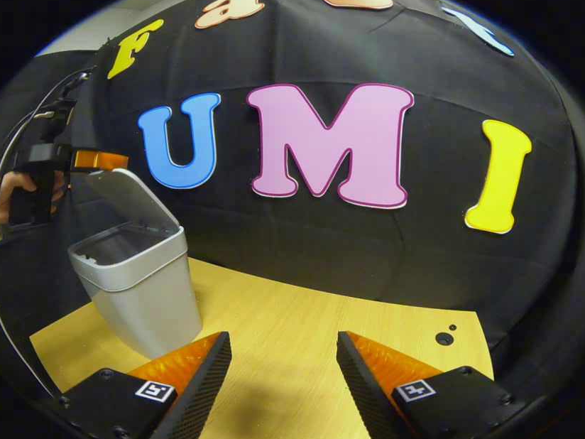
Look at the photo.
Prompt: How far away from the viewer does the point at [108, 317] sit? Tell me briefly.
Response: That's 12.8 inches.

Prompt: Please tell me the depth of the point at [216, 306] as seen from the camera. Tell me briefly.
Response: Around 23.8 inches.

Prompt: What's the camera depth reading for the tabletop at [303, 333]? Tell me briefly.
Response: 20.3 inches or so.

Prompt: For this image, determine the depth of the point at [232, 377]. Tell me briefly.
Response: It's about 14.3 inches away.

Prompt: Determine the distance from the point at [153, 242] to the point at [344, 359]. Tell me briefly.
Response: They're about 19.6 inches apart.

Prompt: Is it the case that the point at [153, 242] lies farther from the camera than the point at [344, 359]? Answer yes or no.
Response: Yes

